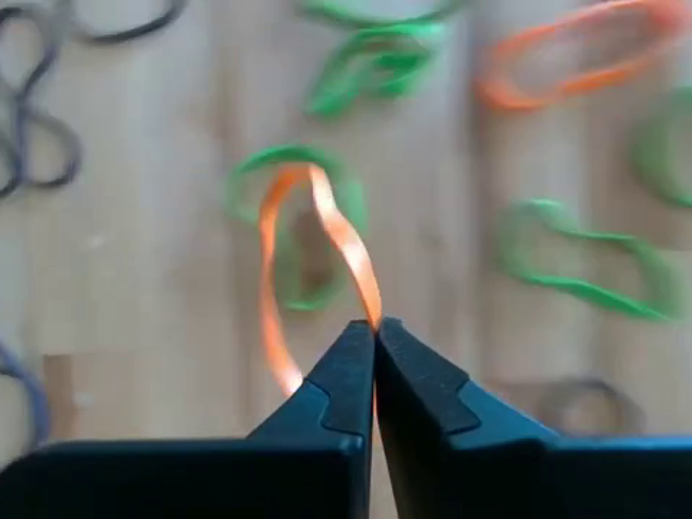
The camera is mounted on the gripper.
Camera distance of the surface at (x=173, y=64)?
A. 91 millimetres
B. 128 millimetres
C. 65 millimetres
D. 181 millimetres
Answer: D. 181 millimetres
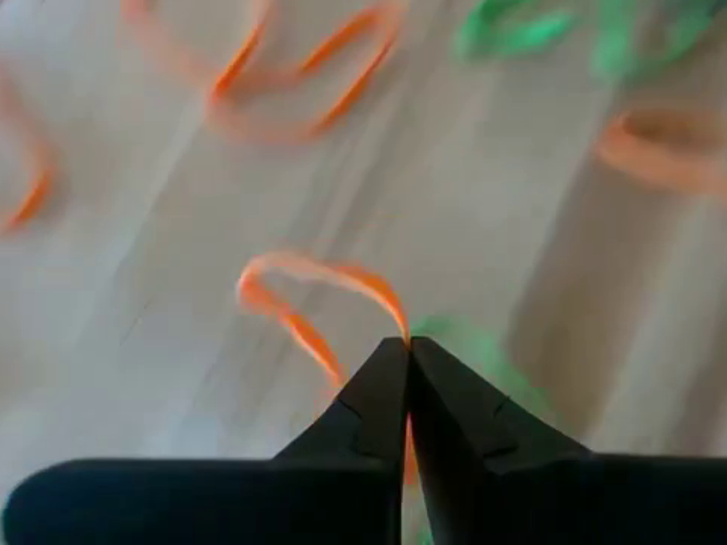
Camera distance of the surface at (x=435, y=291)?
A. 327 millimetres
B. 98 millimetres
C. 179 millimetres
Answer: C. 179 millimetres
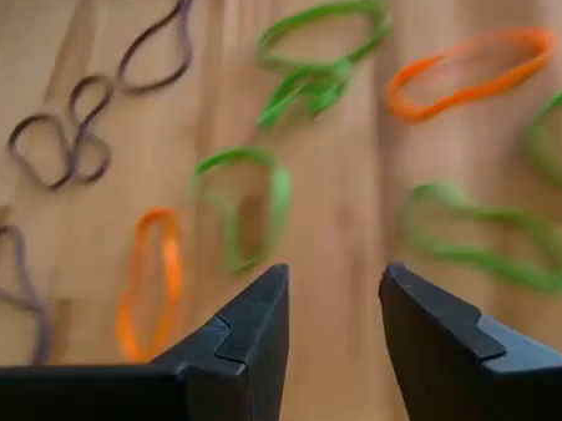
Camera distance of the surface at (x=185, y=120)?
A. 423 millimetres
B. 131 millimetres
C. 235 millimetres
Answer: C. 235 millimetres
